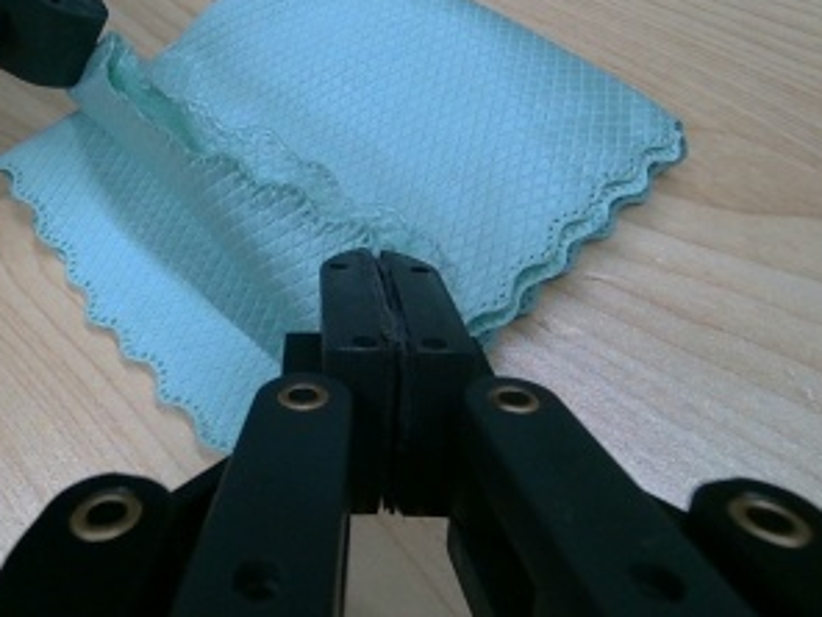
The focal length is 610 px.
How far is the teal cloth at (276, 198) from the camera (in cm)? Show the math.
Physical size ~ 12.3 cm
Edges: (91, 314), (540, 36)
Apparent size = sqrt((540 - 91)**2 + (314 - 36)**2) = 528 px
Distance from the camera = focal length * physical size / apparent size = 610 * 12.3 / 528 = 14.2 cm
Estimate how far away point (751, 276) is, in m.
0.126
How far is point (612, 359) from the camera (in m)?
0.120
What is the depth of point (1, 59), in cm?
14.1
